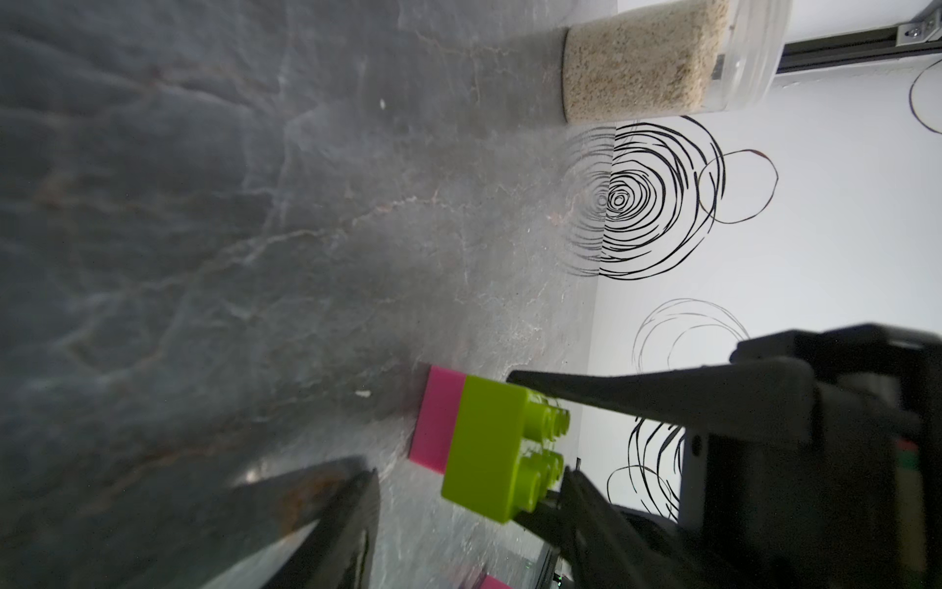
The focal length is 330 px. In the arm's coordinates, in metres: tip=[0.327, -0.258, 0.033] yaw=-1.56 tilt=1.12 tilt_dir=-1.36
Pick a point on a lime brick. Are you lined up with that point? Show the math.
Lime brick: at (488, 447)
Going straight down, the gripper lands at: (394, 454)
Gap right in the image ≈ -0.002 m
Gap up in the image ≈ 0.015 m
Image right, in the arm's axes = (cos(yaw), sin(yaw)) = (cos(-1.56), sin(-1.56)) = (0.011, -1.000)
Image up, in the arm's axes = (-sin(yaw), cos(yaw)) = (1.000, 0.011)
Move = gap right * image right + gap up * image up = -0.002 * (0.011, -1.000) + 0.015 * (1.000, 0.011) = (0.015, 0.002) m
Goal = tip + move = (0.327, -0.258) + (0.015, 0.002) = (0.342, -0.256) m
Distance to move = sqrt(0.015^2 + 0.002^2) = 0.015 m
Lined up (within 0.02 m)? 0.015 < 0.02, so yes
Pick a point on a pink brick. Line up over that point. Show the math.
Pink brick: at (438, 422)
Going straight down, the gripper lands at: (394, 454)
Gap right in the image ≈ 0.014 m
Gap up in the image ≈ 0.005 m
Image right, in the arm's axes = (cos(yaw), sin(yaw)) = (cos(-1.56), sin(-1.56)) = (0.011, -1.000)
Image up, in the arm's axes = (-sin(yaw), cos(yaw)) = (1.000, 0.011)
Move = gap right * image right + gap up * image up = 0.014 * (0.011, -1.000) + 0.005 * (1.000, 0.011) = (0.005, -0.014) m
Goal = tip + move = (0.327, -0.258) + (0.005, -0.014) = (0.332, -0.272) m
Distance to move = sqrt(0.005^2 + (-0.014)^2) = 0.015 m
Lined up before the move (within 0.02 m)? 0.015 < 0.02, so yes
